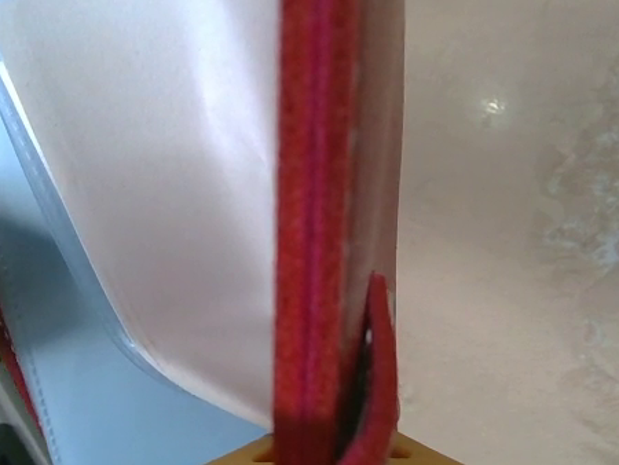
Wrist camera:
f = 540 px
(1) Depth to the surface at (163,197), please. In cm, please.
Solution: 8
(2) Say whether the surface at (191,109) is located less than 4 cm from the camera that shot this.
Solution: Nope.
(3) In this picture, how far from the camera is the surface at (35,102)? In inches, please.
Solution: 3
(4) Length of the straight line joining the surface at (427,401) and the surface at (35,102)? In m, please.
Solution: 0.27
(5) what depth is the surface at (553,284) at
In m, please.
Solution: 0.29
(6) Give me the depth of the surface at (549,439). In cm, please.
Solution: 26
